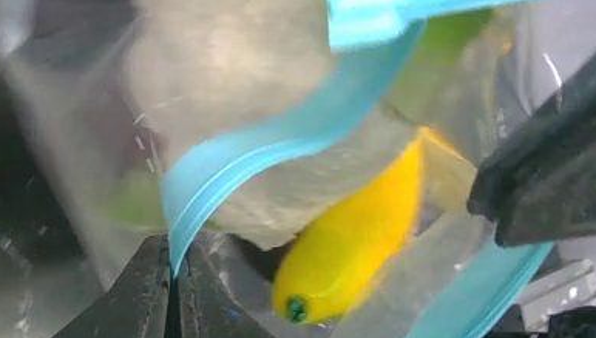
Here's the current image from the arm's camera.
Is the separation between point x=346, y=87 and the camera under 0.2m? Yep.
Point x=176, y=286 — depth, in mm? 119mm.
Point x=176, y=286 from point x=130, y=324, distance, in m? 0.027m.
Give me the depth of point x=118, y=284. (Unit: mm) 111mm.
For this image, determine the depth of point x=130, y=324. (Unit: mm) 92mm.
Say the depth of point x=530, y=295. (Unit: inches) 29.1in.
